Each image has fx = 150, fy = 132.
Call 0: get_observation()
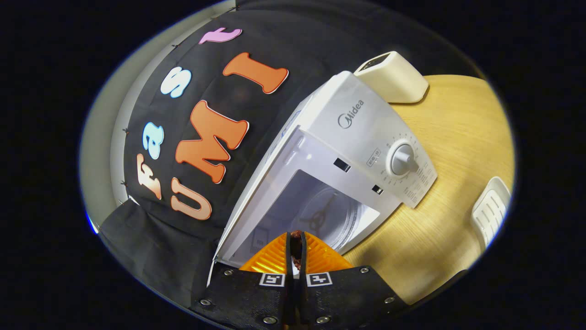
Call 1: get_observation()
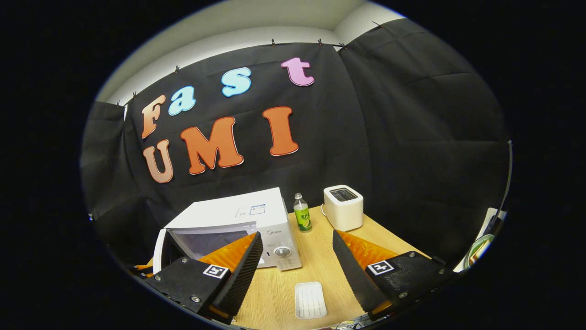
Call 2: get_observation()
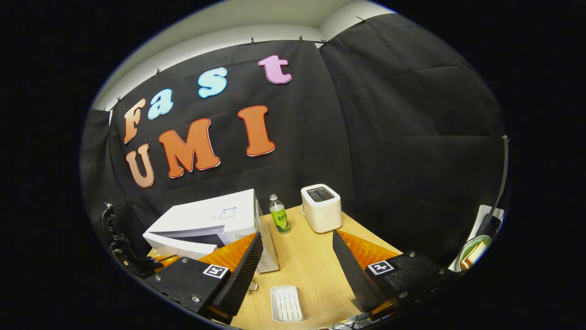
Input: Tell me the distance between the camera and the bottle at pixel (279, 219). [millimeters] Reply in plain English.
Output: About 543 mm.
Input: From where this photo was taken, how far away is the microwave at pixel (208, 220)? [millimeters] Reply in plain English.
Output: About 337 mm from the camera.
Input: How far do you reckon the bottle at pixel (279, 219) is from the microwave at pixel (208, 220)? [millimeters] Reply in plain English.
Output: They're about 281 mm apart.
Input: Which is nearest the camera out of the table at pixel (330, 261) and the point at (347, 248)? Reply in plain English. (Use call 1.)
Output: It's the point at (347, 248).
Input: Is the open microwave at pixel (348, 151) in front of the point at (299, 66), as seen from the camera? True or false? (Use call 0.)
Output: true
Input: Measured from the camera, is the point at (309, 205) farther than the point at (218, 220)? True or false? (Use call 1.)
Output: true
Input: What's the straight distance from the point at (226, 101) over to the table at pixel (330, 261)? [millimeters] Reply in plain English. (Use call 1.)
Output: Estimated: 991 mm.
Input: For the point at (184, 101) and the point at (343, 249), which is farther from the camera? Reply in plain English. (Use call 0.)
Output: My answer is the point at (184, 101).
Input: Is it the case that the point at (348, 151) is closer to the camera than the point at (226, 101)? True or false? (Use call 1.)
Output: false
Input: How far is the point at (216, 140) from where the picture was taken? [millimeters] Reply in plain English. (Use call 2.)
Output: Approximately 702 mm.
